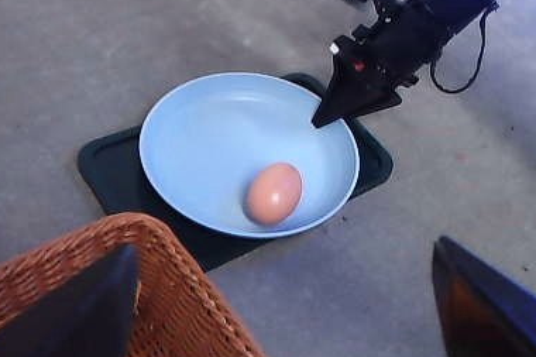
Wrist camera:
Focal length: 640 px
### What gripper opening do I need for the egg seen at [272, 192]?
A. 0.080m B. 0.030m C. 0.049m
C

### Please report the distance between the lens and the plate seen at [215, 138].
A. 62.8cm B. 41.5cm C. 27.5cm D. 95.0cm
A

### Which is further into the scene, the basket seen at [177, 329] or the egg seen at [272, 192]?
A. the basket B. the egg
B

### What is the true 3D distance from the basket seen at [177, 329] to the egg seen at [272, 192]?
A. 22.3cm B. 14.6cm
B

